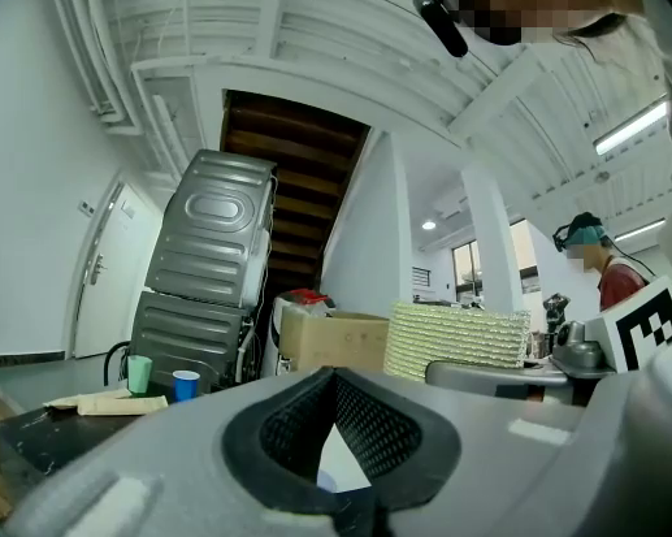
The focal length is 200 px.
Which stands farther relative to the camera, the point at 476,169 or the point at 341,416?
the point at 476,169

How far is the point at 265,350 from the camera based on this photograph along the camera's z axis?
1482 mm

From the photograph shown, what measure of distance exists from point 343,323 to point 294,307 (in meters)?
0.309

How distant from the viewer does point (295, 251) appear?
2.316 metres

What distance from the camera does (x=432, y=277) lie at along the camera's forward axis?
3.887m

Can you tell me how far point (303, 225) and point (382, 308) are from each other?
1.406 meters

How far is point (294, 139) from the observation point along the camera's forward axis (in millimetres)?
1579

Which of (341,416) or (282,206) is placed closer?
(341,416)

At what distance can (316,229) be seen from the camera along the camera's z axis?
7.322 ft

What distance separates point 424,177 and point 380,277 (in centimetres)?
166.6

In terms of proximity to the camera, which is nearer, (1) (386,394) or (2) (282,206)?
(1) (386,394)

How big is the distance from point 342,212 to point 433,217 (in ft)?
5.690

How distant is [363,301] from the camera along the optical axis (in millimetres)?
1439

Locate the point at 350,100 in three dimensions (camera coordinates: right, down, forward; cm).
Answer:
(11.0, -121.3, 117.1)

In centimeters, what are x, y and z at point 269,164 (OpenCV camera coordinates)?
(-37.9, -60.4, 102.6)

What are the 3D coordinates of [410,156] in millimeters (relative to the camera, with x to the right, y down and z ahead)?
(800, -1204, 1891)

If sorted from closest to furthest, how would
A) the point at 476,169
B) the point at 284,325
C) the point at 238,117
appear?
the point at 284,325 < the point at 238,117 < the point at 476,169

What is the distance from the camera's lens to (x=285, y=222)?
6.932 ft

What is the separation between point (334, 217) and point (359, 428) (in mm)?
2095

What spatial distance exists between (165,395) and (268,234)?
2.968 ft

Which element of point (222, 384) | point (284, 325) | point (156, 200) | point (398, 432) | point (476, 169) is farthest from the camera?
point (156, 200)

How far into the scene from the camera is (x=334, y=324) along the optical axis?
2.165 feet

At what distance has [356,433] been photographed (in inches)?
3.06
